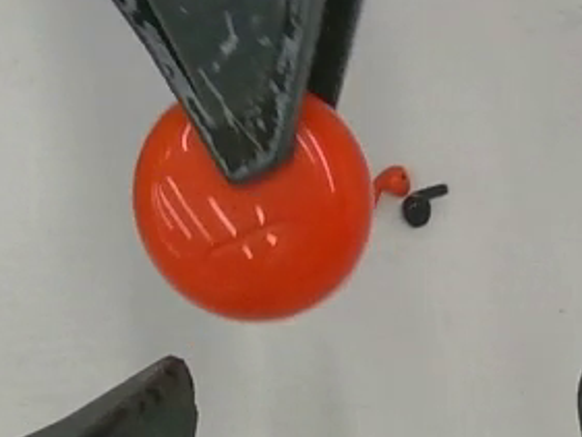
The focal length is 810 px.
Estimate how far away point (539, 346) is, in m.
0.414
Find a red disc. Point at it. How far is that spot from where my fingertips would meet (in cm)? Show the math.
Where the fingertips would meet: at (389, 376), depth ≈ 14.9 cm
Red disc: at (257, 249), depth ≈ 15.3 cm
Forward = object depth - fingertip depth = 15.3 - 14.9 = 0.4 cm
Right of the fingertips ≈ -2.5 cm
Down from the fingertips ≈ -2.4 cm
Straight-line distance = sqrt(forward^2 + right^2 + down^2) = sqrt(0.4^2 + (-2.5)^2 + (-2.4)^2) = 3.5 cm
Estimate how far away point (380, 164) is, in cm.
42.1
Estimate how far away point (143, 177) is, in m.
0.155
